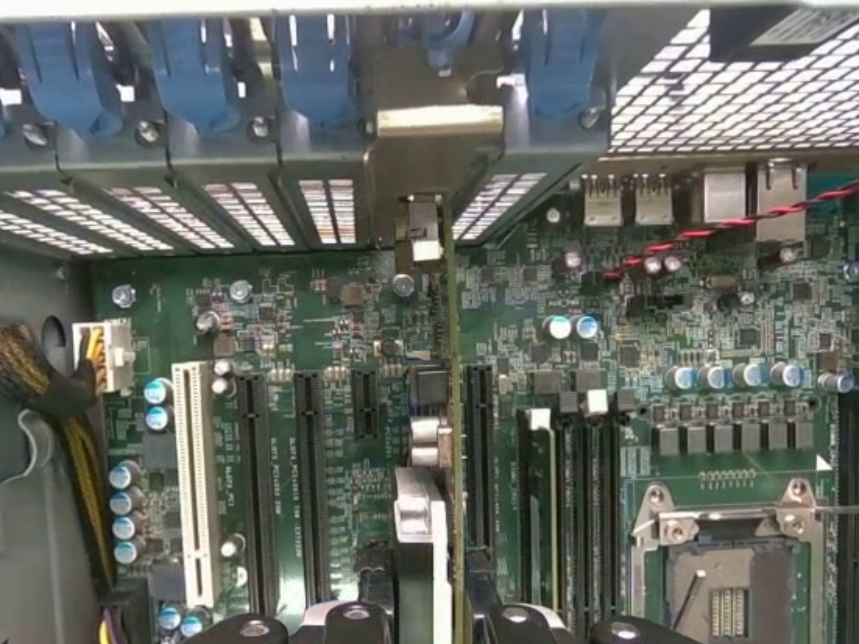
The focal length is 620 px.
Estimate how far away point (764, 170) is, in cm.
19.5
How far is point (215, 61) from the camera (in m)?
0.098
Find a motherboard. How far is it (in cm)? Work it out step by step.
Location: (657, 401)
Edges: (129, 392), (855, 444)
Span in pixels = sqrt((855 - 129)^2 + (444 - 392)^2) = 728 px
Actual span: about 27.0 cm
Depth = focal length * actual span / span in pixels = 620 * 27.0 / 728 = 23.0 cm
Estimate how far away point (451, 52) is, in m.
0.105
